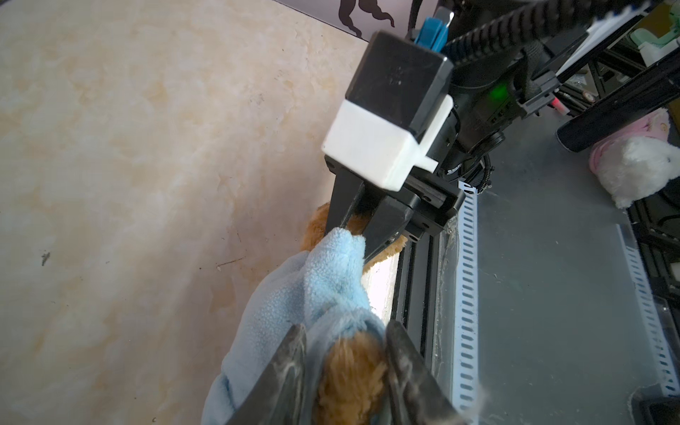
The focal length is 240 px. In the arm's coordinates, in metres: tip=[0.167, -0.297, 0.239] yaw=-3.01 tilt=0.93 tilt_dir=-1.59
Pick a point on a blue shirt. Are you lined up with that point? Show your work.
Blue shirt: pixel (280, 294)
Where the gripper would land if lowered straight down: (341, 339)
Error right in the picture ≈ -0.027 m
Error up in the picture ≈ 0.020 m
Picture right, in the arm's axes = (cos(yaw), sin(yaw)) = (cos(-3.01), sin(-3.01)) = (-0.991, -0.131)
Picture up, in the arm's axes = (-sin(yaw), cos(yaw)) = (0.131, -0.991)
Move = error right × picture right + error up × picture up = -0.027 × (-0.991, -0.131) + 0.020 × (0.131, -0.991) = (0.029, -0.016) m
New position = tip + move = (0.167, -0.297) + (0.029, -0.016) = (0.196, -0.313) m
Distance to move = √(0.029² + (-0.016)²) = 0.033 m
Lined up (within 0.02 m)? 0.033 ≥ 0.02, so no
